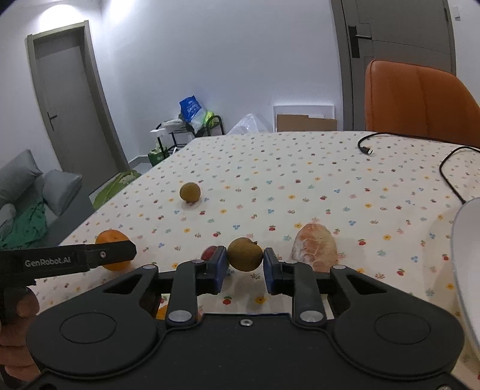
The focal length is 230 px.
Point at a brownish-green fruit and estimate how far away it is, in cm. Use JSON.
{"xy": [190, 193], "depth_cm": 28.2}
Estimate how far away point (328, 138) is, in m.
0.393
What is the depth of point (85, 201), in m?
1.271
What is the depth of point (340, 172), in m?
0.285
